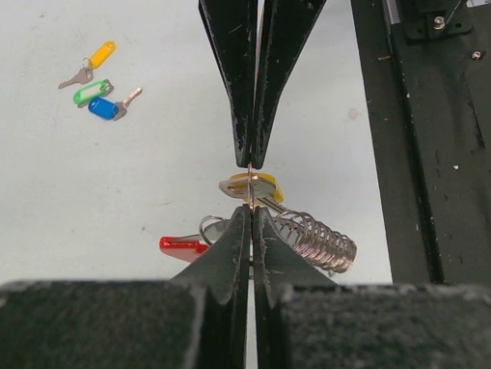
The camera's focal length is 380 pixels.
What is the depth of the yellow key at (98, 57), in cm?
52.5
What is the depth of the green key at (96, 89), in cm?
51.6
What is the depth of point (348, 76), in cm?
42.6
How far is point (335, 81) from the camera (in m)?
0.426
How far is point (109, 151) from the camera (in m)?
0.456
